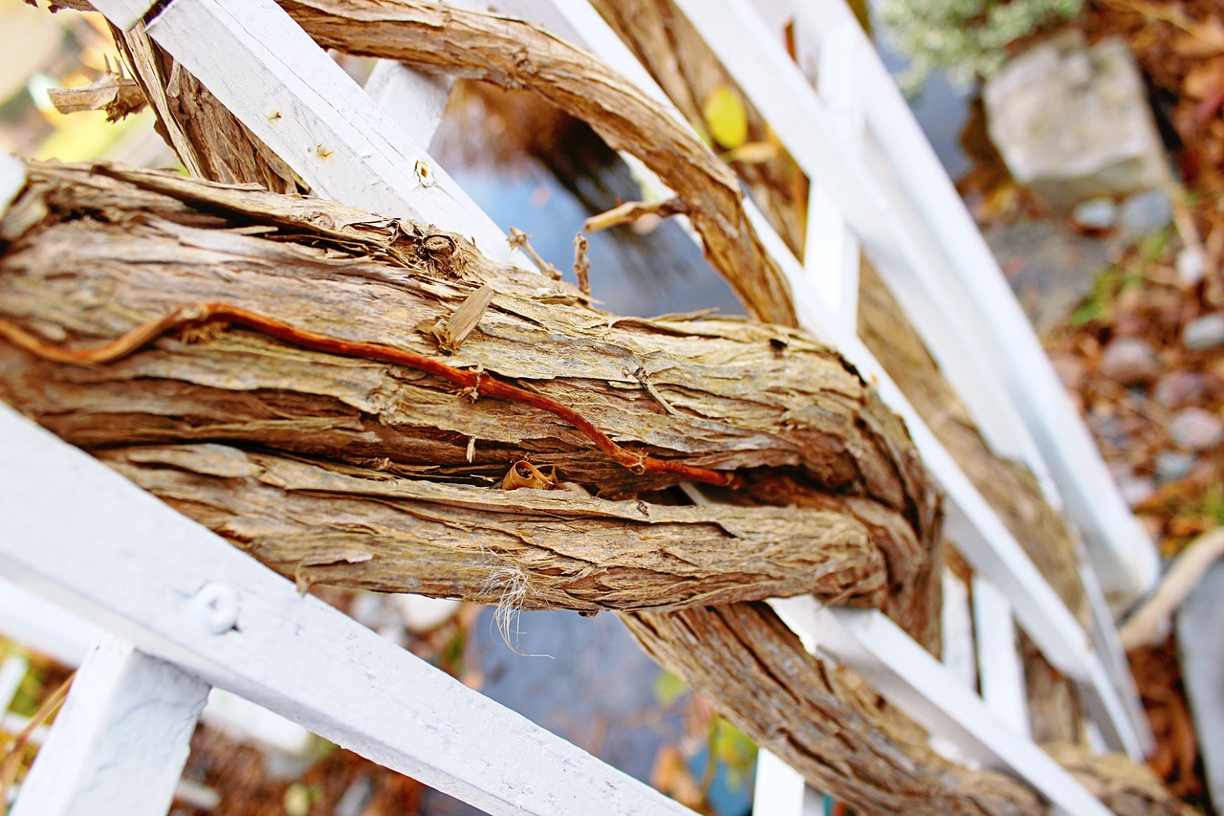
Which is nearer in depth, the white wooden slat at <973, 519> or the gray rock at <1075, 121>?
white wooden slat
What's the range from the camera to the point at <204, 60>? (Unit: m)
0.53
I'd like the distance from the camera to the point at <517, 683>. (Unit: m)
1.64
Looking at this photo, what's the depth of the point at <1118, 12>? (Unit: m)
1.82
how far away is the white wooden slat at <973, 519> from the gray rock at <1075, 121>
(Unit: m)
1.08
